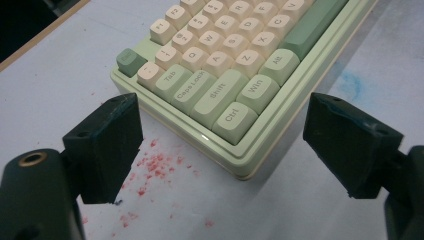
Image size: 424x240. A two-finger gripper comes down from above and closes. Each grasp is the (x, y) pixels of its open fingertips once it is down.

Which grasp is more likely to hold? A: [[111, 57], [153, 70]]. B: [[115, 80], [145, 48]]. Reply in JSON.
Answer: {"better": "B", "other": "blocked"}

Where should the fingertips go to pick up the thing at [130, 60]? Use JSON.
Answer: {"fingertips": [[118, 78], [142, 50]]}

